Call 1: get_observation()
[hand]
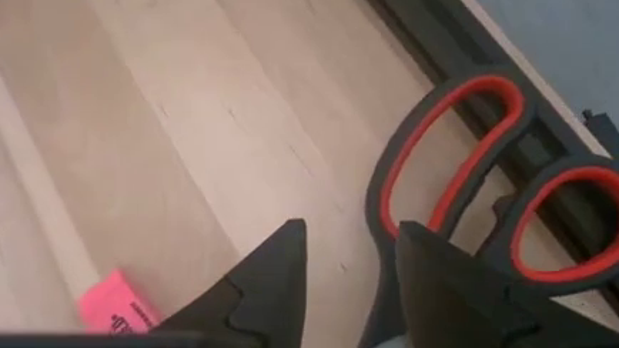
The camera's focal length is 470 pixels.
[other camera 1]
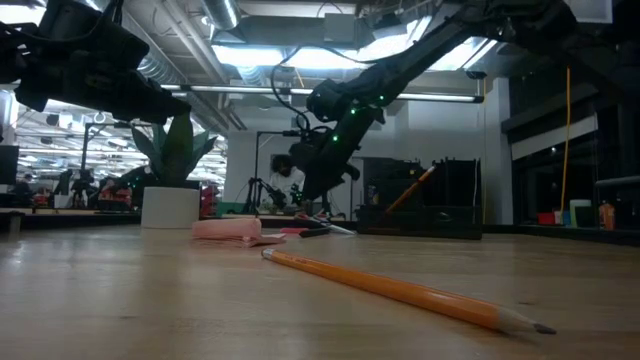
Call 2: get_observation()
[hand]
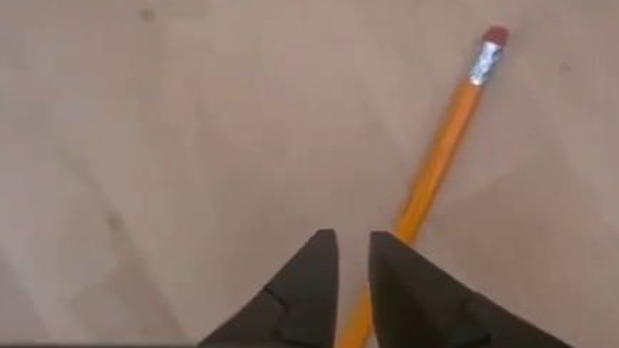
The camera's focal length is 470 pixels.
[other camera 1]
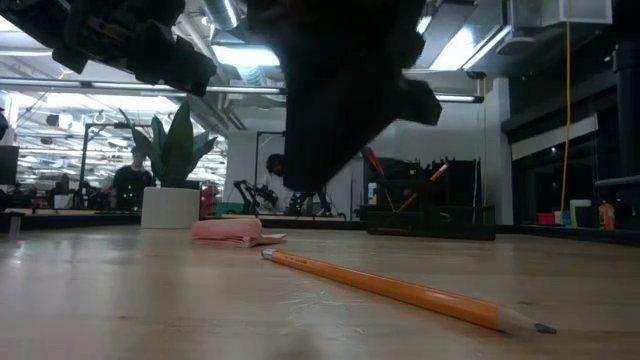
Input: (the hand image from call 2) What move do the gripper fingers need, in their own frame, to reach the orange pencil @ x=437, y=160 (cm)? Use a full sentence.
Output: Along the gripper's own axes, the orange pencil @ x=437, y=160 is offset from the fingertips by 3.2 centimetres right, 0.6 centimetres up and 4.7 centimetres forward.
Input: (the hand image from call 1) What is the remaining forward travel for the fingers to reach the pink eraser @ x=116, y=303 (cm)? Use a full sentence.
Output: Projected onto the approach axis, the distance from the fingertips to the pink eraser @ x=116, y=303 comes to 3.9 centimetres.
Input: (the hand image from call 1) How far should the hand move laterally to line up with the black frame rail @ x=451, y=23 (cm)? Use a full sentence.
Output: To be in line with the black frame rail @ x=451, y=23, the fingertips should slide 4.2 centimetres right.
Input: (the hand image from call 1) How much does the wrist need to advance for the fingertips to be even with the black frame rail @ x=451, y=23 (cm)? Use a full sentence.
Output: Ignoring sideways offset, the black frame rail @ x=451, y=23 is ahead of the fingertips along the gripper's axis by 8.2 centimetres.
